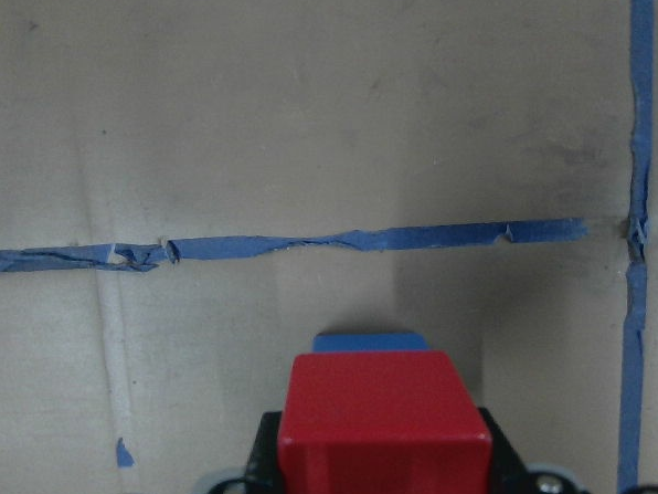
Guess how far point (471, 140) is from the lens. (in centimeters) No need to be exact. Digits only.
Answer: 22
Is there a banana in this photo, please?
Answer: No, there isn't.
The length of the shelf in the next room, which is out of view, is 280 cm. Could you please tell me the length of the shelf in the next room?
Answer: The shelf in the next room is 280 cm long.
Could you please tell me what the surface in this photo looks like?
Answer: It is a flat, plain greyish-brown surface with some scuffs and marks.
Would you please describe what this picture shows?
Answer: A gripper holds a red block above a greyish-brown surface marked with strips of worn blue tape, with a blue object partly hidden behind the block.
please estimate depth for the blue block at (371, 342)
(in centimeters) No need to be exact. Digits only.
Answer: 22
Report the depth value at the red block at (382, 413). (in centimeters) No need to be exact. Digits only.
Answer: 13
